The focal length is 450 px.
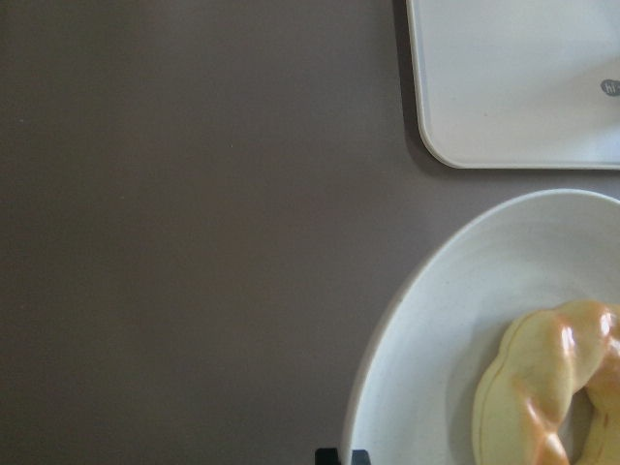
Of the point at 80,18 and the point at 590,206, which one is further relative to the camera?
the point at 80,18

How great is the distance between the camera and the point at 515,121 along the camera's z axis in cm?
37.2

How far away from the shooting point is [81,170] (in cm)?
28.6

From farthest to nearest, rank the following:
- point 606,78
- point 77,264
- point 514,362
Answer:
point 606,78
point 77,264
point 514,362

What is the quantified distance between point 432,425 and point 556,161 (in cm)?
29.0

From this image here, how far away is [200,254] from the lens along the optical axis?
0.30 m

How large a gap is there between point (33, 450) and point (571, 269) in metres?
0.30

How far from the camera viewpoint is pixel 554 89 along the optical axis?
0.39 meters

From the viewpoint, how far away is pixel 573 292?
0.667ft

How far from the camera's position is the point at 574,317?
187 mm

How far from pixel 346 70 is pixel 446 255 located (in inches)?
8.34

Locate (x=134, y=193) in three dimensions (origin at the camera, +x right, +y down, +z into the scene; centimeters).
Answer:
(-11.4, -2.7, 29.2)

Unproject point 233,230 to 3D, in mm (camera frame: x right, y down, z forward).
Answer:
(-52, -3, 304)

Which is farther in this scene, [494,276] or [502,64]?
[502,64]

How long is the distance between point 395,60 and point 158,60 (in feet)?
0.58

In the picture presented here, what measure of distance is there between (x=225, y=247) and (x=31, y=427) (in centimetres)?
15.2

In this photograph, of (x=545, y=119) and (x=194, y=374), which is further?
(x=545, y=119)

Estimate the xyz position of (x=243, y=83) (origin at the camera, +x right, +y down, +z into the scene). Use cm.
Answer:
(-4.8, -10.8, 32.1)

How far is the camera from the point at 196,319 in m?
0.29

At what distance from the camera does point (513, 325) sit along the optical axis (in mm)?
187

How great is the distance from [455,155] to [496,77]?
3.28 inches

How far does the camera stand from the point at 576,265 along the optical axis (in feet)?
0.66

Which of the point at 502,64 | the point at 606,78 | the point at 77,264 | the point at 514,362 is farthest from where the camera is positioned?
the point at 606,78
